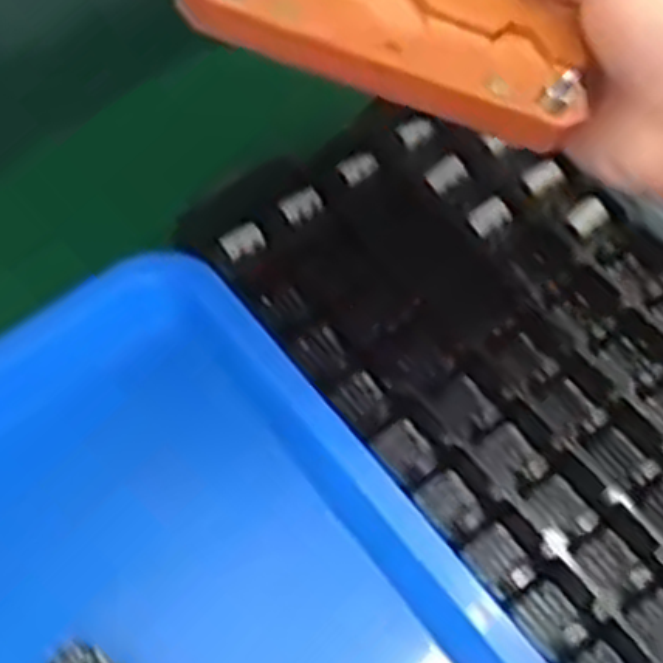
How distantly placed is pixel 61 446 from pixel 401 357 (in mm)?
175

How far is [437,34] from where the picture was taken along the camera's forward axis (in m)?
0.383

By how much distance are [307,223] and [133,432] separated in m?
0.139

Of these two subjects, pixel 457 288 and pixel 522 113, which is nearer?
pixel 522 113

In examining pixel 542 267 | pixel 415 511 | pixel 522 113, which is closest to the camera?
pixel 522 113

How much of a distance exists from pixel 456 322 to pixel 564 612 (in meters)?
0.143

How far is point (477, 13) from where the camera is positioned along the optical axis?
0.397 meters

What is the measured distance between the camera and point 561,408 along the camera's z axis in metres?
0.529

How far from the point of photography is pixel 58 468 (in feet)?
1.799

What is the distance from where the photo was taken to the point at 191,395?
0.572 m

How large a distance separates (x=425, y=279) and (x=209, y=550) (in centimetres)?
17.4

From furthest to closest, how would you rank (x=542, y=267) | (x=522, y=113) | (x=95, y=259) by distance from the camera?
1. (x=95, y=259)
2. (x=542, y=267)
3. (x=522, y=113)

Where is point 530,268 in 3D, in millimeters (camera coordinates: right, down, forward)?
(100, -32, 545)

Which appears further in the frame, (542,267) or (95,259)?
(95,259)

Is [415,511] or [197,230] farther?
[197,230]

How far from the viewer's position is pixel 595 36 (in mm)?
394

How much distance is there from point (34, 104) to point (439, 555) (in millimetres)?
466

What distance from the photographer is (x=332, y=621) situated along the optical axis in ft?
1.838

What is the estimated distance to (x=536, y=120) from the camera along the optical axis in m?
0.373

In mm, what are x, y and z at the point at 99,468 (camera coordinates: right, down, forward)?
(-116, 68, 555)

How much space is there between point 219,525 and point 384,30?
0.290 m

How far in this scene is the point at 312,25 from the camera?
1.177 feet

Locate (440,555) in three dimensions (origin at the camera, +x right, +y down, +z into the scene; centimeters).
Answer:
(4.6, 9.4, 46.9)
